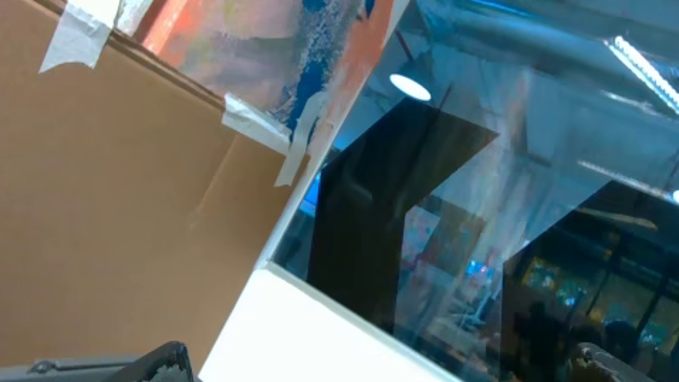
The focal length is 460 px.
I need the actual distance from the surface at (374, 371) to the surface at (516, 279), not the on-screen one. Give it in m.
~0.305m
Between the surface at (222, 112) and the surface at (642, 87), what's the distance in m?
~0.686m
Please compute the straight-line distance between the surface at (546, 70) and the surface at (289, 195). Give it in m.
~0.534m
